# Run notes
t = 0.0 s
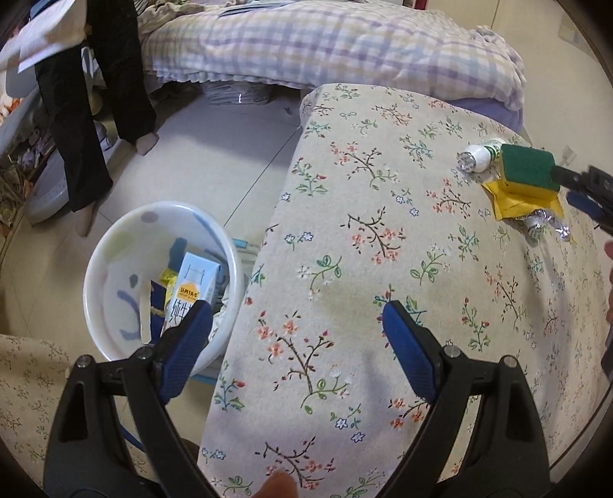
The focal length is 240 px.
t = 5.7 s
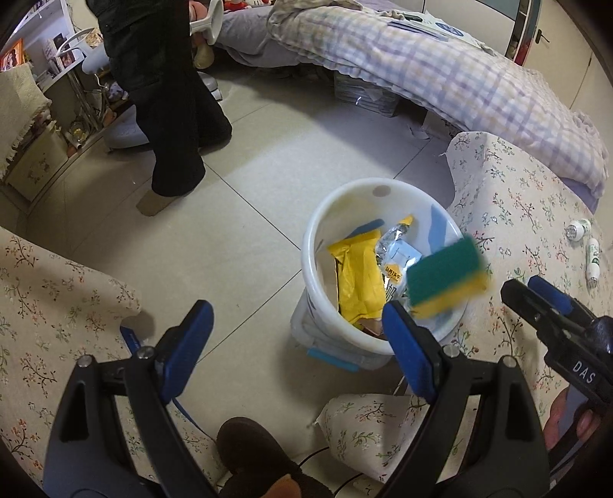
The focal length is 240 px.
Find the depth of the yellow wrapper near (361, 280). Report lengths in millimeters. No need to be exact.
It's about 258mm away.
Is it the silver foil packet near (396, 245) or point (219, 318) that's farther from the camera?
Point (219, 318) is the farther one.
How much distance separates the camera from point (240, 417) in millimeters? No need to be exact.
That's 375mm.
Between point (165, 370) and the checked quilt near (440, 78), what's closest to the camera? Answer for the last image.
Point (165, 370) is closer to the camera.
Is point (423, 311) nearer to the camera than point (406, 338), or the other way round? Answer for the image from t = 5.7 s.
Closer: point (406, 338)
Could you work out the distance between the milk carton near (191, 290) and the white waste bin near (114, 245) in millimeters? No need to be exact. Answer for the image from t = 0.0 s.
That's roughly 109mm.
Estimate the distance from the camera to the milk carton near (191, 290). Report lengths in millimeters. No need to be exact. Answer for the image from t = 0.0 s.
Depth: 249mm.
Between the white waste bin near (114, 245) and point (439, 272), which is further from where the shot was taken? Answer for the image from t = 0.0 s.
I think the white waste bin near (114, 245).
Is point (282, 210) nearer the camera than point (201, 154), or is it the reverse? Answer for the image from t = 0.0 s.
point (282, 210)
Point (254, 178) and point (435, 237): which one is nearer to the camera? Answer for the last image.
Should be point (435, 237).
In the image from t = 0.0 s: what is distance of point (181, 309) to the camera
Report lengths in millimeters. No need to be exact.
I'd say 242mm.
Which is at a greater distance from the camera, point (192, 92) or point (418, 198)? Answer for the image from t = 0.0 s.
I think point (192, 92).
